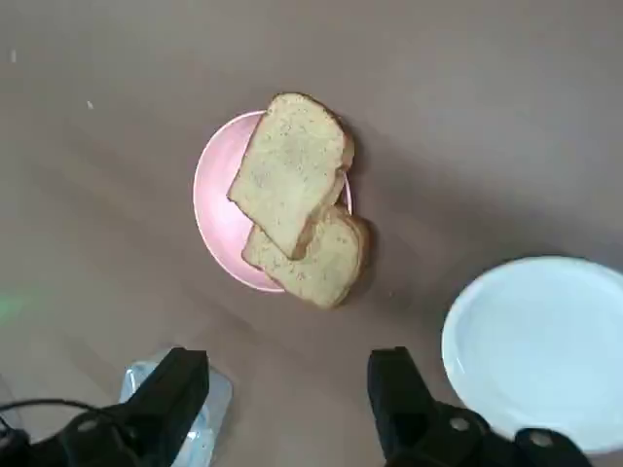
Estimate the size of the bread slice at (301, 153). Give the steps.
Actual span: about 13.7 cm
Edge pixels: (259, 225), (328, 110)
Apparent span = sqrt((328 - 259)^2 + (225 - 110)^2) = 134 px
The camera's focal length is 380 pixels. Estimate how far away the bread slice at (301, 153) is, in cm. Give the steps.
Depth = focal length * actual span / apparent span = 380 * 13.7 / 134 = 38.9 cm
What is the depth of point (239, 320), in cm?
49.6
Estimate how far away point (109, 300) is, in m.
0.597
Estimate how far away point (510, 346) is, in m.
0.355
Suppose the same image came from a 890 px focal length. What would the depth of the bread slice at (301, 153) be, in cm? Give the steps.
Depth = focal length * actual span / apparent span = 890 * 13.7 / 134 = 91.0 cm
